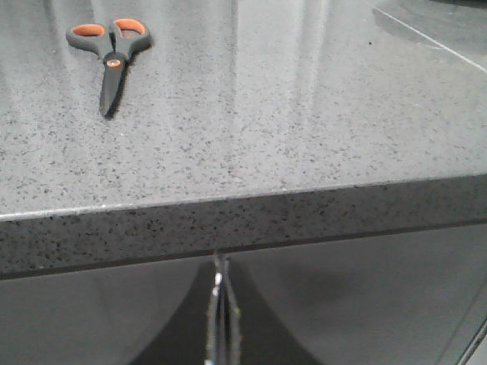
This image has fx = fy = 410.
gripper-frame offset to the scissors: left by 8.7 centimetres, then up by 6.0 centimetres, then forward by 30.9 centimetres
